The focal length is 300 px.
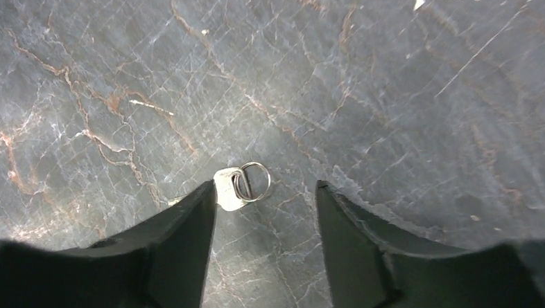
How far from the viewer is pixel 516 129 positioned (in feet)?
0.515

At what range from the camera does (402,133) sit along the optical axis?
0.166 m

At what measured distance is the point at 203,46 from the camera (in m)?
0.189

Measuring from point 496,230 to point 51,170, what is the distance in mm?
274

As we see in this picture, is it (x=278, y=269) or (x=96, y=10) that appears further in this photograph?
(x=96, y=10)

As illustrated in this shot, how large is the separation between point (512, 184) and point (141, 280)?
0.586 ft

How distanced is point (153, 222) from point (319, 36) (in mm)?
140

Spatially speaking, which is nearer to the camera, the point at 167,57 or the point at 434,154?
the point at 434,154

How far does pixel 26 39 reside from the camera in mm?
212

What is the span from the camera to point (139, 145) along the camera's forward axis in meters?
0.192

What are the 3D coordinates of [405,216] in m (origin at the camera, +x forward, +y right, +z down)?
(0.164, 0.072, 0.034)

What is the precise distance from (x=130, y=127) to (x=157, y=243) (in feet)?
0.461

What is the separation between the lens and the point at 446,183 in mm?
161

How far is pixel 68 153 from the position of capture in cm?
20.1

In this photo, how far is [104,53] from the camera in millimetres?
201

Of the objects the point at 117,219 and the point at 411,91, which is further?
the point at 117,219

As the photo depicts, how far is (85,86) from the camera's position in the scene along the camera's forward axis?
0.202 m

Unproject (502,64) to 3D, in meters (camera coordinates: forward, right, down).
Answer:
(0.160, 0.123, -0.048)

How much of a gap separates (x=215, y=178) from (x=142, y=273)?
0.115 metres

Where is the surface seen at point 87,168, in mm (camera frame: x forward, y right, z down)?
(198, -124, 10)

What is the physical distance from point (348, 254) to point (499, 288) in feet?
0.198
